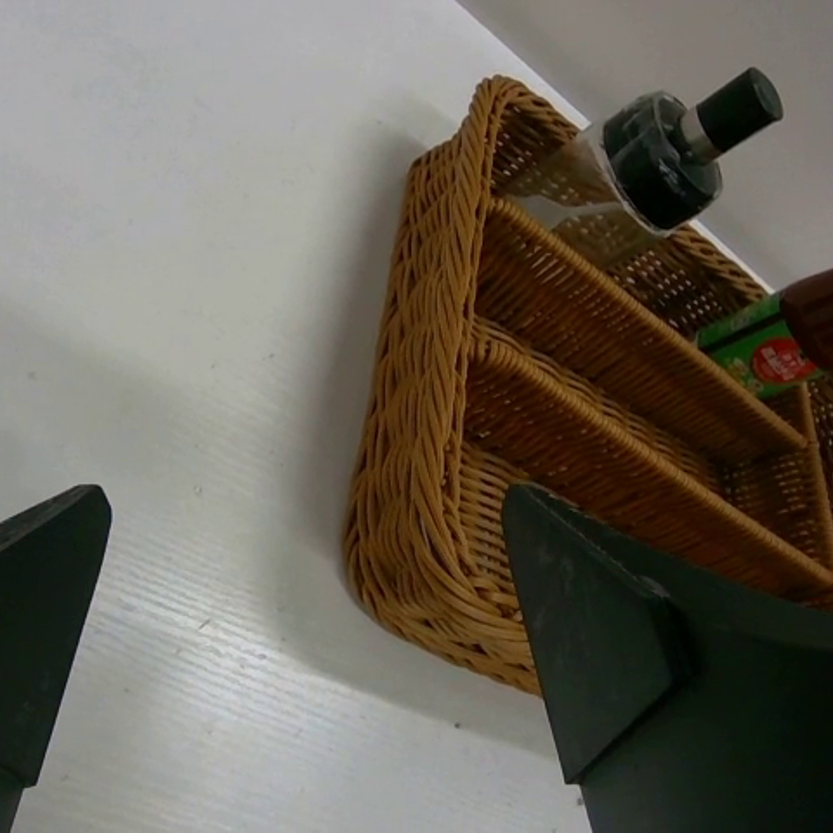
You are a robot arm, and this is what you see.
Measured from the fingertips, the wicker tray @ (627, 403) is 0.301 metres away.
